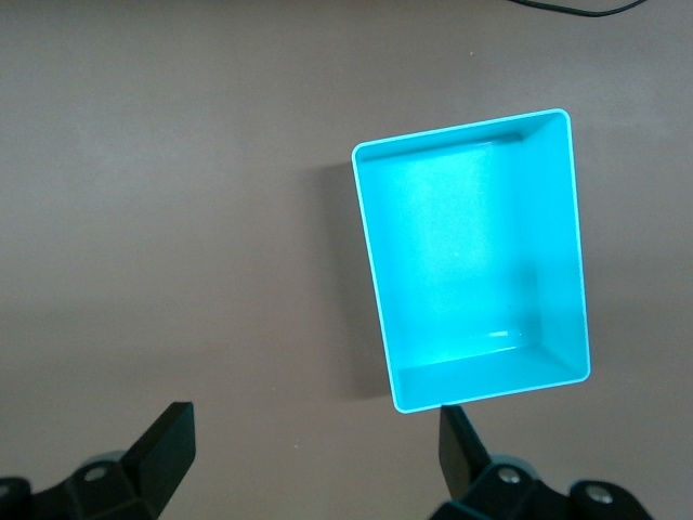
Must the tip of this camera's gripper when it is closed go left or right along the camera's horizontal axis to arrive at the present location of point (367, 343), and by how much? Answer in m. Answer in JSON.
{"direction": "right", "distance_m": 0.037}

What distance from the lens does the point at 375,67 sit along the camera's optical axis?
1.766ft

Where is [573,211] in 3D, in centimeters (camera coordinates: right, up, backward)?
(25.0, 5.6, -46.5)

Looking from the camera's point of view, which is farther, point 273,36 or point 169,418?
point 273,36

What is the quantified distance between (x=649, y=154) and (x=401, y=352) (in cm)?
43.2

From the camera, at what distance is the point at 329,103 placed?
21.42 inches

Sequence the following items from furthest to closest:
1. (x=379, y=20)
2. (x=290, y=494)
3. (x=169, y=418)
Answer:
1. (x=290, y=494)
2. (x=379, y=20)
3. (x=169, y=418)

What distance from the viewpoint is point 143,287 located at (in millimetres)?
577

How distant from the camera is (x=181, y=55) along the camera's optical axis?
53.2 cm

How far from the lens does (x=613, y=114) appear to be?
1.810 feet

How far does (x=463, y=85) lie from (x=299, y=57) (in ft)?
0.708

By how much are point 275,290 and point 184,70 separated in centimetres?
31.0

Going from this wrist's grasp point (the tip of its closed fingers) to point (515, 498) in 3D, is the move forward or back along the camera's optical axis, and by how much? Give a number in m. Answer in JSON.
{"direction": "back", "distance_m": 0.068}

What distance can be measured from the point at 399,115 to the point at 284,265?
0.827ft

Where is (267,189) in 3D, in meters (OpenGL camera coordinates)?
(-0.108, 0.097, -0.559)

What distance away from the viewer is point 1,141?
0.544m

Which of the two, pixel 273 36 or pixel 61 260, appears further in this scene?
pixel 61 260

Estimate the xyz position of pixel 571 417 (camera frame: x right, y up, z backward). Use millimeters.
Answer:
(330, -232, -617)

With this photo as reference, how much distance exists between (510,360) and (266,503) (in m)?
0.420

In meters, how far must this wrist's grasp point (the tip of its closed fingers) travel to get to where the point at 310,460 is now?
0.517

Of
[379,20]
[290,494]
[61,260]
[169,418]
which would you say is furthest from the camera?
[290,494]

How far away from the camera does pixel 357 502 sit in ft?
2.075

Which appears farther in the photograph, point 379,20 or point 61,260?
point 61,260

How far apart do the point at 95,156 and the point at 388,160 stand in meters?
0.387

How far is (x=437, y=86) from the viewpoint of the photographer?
0.543m

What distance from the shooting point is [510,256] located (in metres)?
0.578

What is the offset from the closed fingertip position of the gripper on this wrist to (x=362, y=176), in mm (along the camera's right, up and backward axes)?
(28, 174, -394)
